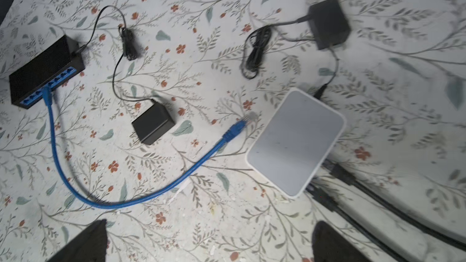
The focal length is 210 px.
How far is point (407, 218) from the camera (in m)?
0.197
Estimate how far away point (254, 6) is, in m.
0.320
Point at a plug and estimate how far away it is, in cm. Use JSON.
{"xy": [153, 122], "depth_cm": 28.6}
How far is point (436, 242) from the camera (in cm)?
19.5
